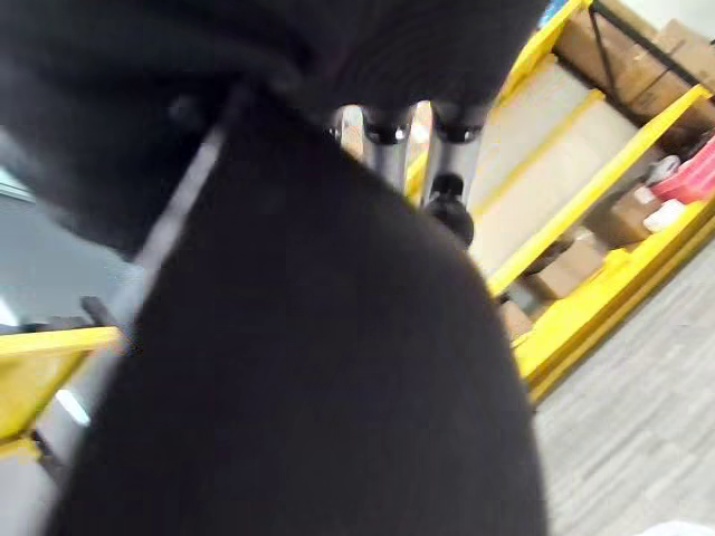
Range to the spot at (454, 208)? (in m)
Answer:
~0.115 m
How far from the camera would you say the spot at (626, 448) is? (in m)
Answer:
~0.981 m
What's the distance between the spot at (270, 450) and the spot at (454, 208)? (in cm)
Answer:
~9.8 cm
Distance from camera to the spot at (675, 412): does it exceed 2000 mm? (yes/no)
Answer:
No
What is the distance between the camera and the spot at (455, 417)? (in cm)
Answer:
~5.6 cm
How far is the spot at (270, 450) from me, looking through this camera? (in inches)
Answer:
~1.6 in
